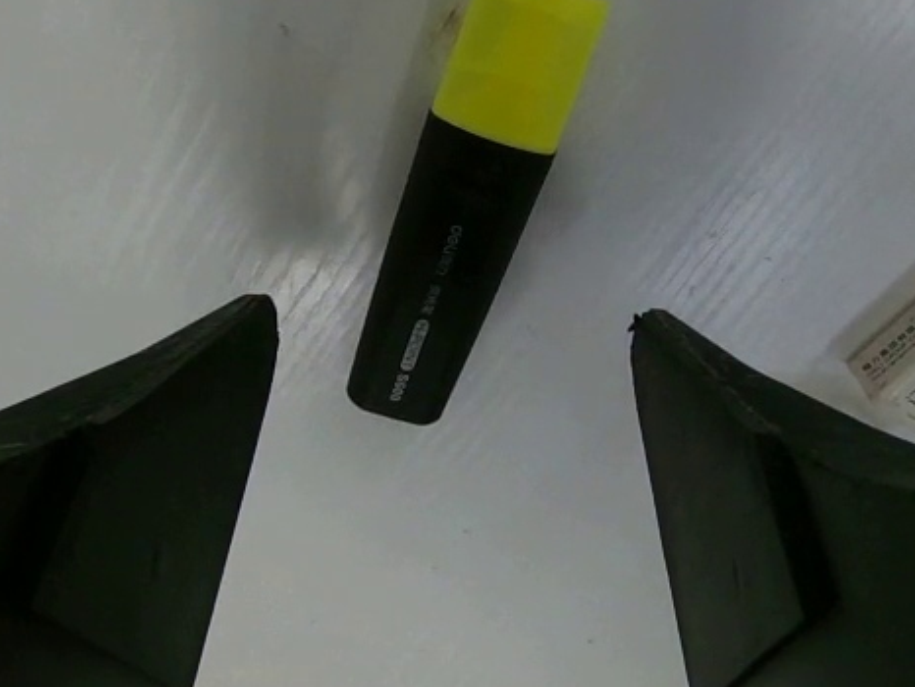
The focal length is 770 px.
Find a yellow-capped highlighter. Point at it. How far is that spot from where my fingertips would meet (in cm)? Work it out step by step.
Where the fingertips would meet: at (449, 319), depth ≈ 14.9 cm
Yellow-capped highlighter: at (531, 30), depth ≈ 14.6 cm
Forward = object depth - fingertip depth = 14.6 - 14.9 = -0.3 cm
Right of the fingertips ≈ 1.6 cm
Down from the fingertips ≈ -5.5 cm
Straight-line distance = √(forward² + right² + down²) = √((-0.3)² + 1.6² + (-5.5)²) = 5.7 cm
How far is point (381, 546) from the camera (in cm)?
21.0
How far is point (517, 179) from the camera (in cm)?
15.7
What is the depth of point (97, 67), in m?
0.16
